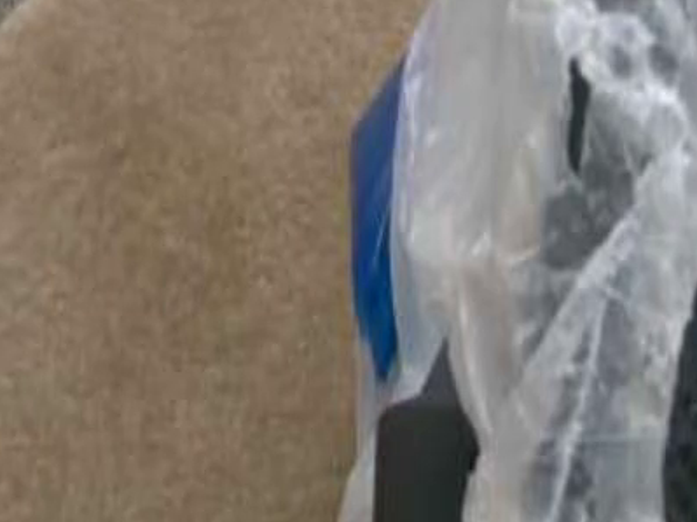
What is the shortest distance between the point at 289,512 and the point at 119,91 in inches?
6.87

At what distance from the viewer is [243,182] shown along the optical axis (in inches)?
16.18

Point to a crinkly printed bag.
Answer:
[570,283]

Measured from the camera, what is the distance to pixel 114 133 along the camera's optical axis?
1.345ft

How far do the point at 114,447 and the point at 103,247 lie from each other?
7.2cm

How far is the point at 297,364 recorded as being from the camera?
1.242 ft

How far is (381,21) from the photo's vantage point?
463 millimetres

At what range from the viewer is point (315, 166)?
1.381ft

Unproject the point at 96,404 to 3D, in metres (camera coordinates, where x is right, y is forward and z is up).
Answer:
(-0.103, 0.357, -0.045)

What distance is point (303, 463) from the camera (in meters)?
0.361

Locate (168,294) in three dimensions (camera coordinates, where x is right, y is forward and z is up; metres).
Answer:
(-0.078, 0.382, -0.012)

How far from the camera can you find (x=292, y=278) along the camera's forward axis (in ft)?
1.295

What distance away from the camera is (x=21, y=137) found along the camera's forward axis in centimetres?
40.2

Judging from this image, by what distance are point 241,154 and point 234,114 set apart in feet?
0.059

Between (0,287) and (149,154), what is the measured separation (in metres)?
0.080
